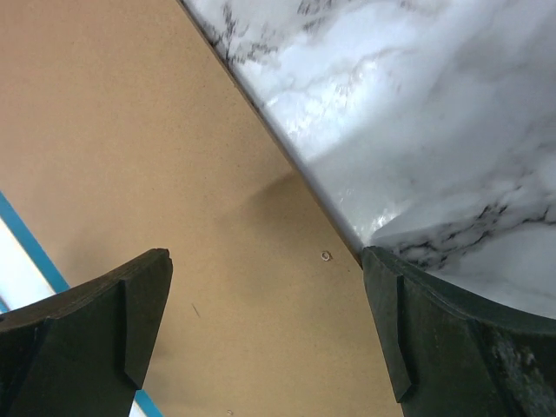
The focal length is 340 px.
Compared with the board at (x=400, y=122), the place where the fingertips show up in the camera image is lower.
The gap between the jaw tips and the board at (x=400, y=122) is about 8 cm.
